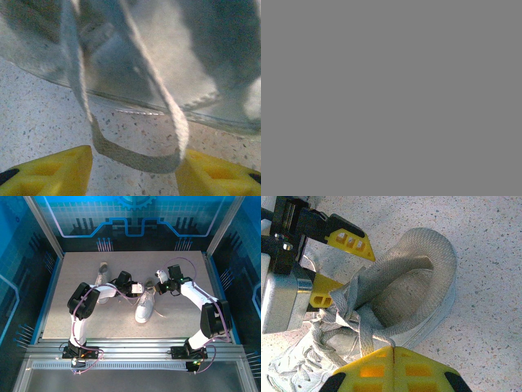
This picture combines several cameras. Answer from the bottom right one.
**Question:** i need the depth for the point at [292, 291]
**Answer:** Close to 0.098 meters.

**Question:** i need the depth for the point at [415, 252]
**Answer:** Close to 0.118 meters.

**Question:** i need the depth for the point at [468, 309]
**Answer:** Close to 0.192 meters.

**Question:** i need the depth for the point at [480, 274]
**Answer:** Close to 0.198 meters.

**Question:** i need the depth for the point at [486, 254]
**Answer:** Close to 0.201 meters.

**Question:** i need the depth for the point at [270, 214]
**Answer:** Close to 0.141 meters.

